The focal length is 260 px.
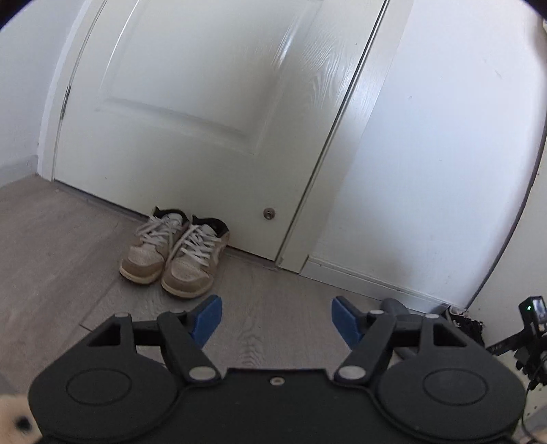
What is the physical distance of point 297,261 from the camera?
69.7cm

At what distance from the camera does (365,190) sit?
61.8cm

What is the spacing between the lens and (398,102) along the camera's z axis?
1.714 feet

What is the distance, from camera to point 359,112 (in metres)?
0.530

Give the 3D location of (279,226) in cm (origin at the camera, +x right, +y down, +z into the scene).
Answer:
(0.4, -2.6, 65.8)

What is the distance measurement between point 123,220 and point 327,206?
0.534m

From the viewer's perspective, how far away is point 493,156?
558mm

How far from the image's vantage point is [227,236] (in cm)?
57.1

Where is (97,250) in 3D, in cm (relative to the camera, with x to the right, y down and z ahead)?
(-38.5, 3.0, 45.3)

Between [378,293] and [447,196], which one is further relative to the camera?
[378,293]

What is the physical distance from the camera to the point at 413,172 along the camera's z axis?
59.5 centimetres

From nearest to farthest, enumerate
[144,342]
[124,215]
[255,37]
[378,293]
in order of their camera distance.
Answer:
[144,342], [255,37], [124,215], [378,293]

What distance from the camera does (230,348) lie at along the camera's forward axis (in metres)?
0.401

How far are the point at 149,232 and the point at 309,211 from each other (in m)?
0.377

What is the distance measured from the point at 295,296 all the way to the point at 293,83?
501 mm

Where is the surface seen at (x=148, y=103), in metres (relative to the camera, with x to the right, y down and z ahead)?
(-0.321, -0.331, 0.521)

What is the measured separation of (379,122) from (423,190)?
221 mm

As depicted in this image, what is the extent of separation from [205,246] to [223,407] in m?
0.483

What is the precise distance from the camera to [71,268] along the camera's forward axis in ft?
1.221

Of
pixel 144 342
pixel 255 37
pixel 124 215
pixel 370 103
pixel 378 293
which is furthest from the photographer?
pixel 378 293

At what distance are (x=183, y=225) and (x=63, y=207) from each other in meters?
0.377

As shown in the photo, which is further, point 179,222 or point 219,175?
point 219,175

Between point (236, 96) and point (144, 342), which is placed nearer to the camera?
point (144, 342)
